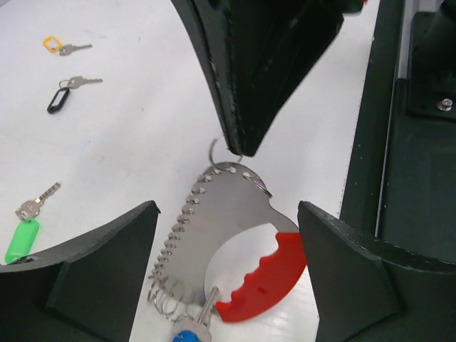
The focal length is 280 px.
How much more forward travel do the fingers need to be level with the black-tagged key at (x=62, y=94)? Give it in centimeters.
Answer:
25.4 cm
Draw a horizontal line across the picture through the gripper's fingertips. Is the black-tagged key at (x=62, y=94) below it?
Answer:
no
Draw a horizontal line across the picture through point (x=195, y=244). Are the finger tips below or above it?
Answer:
above
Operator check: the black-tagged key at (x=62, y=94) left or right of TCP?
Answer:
left
